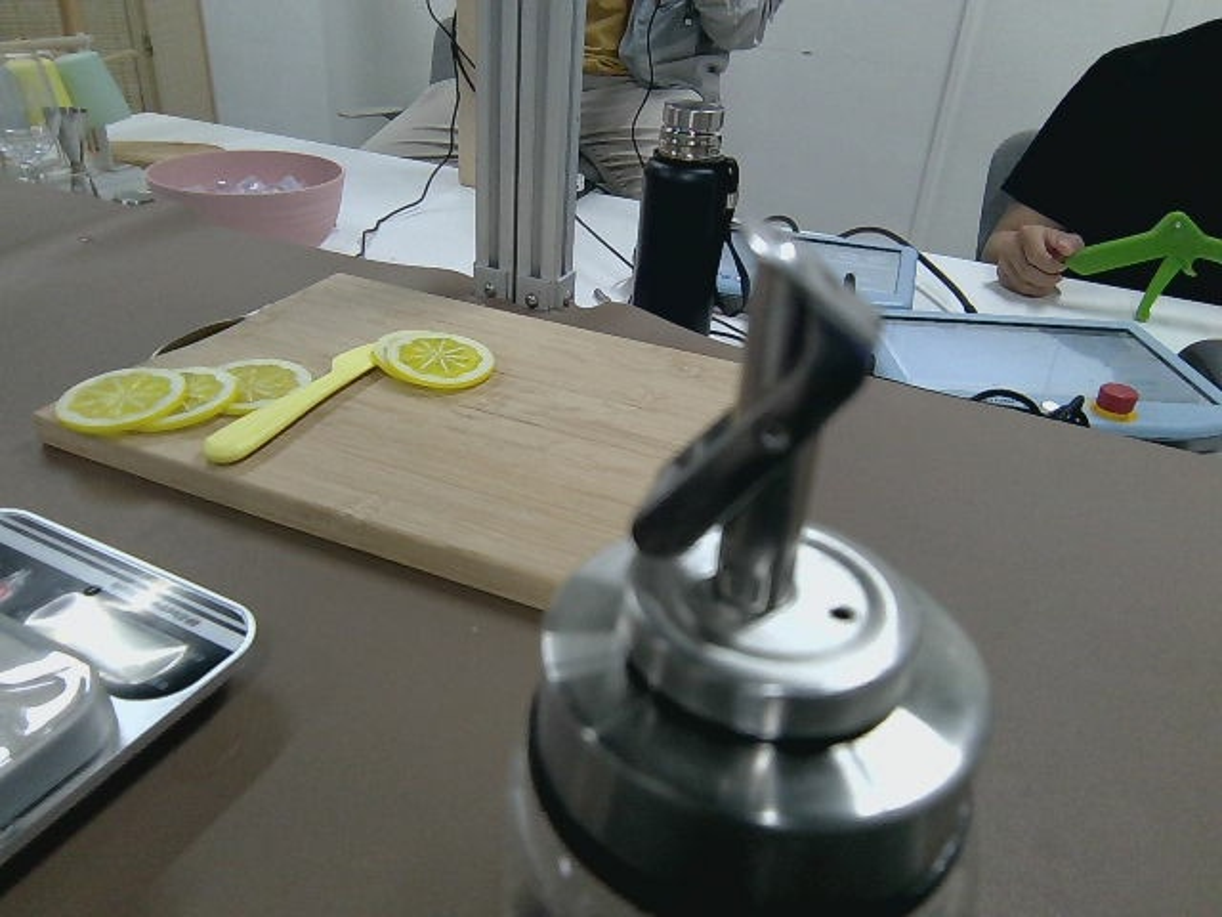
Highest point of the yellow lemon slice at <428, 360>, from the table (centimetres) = 2.8
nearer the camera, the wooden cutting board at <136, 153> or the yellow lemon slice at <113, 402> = yellow lemon slice
